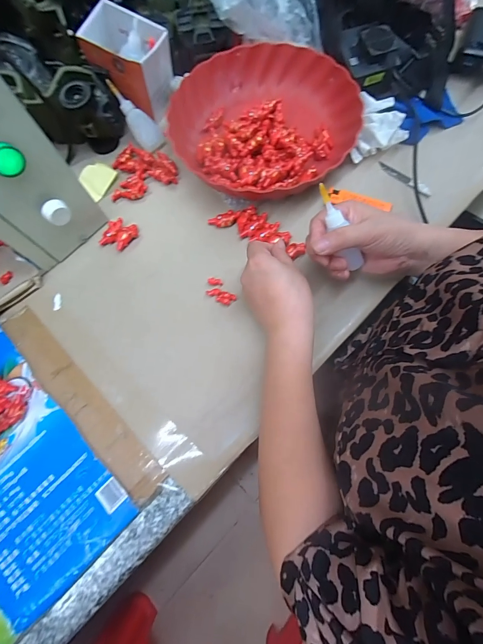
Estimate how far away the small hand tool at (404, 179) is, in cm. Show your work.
Edge pixels: (378, 162), (431, 195)
Real size parallel to the image plane: about 8.2 cm
Size in pixels = sqrt((431 - 378)^2 + (195 - 162)^2) = 62 px
Focal length: about 310 px
Depth = focal length * real size / size in pixels = 310 * 8.2 / 62 = 41.0 cm
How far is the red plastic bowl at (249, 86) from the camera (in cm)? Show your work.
Edge pixels: (167, 121), (362, 121)
Real size parallel to the image plane: about 26.3 cm
Size in pixels = 362 - 167 = 195 px
Depth = focal length * real size / size in pixels = 310 * 26.3 / 195 = 41.8 cm
